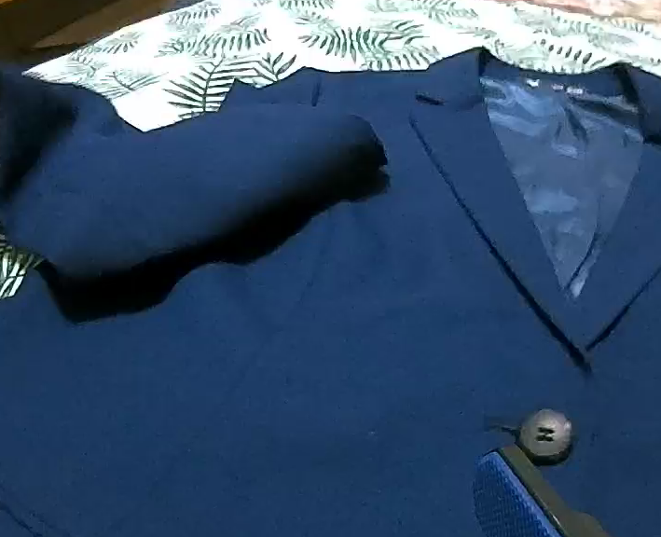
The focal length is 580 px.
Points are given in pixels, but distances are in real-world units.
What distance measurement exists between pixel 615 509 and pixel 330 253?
17.6cm

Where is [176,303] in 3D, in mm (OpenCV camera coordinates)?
(-69, 16, 260)

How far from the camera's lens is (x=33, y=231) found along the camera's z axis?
25.7 centimetres

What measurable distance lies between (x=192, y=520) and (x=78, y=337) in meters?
0.109

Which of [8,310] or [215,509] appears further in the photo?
[8,310]

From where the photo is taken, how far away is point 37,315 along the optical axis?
259mm

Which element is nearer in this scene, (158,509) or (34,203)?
(158,509)

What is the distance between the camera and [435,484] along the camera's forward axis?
7.50 inches

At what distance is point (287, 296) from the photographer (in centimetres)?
26.5

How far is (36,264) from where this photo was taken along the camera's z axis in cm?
30.5

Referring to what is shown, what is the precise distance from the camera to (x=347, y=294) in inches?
10.48

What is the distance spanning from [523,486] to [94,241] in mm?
217

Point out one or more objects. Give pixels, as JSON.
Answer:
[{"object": "navy jacket", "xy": [330, 397]}]

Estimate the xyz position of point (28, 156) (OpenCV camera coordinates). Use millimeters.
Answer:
(-151, -58, 266)

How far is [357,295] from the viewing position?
10.44 inches

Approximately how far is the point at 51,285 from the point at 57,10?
1329mm

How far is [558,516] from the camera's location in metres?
0.089

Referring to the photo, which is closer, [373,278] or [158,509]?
[158,509]
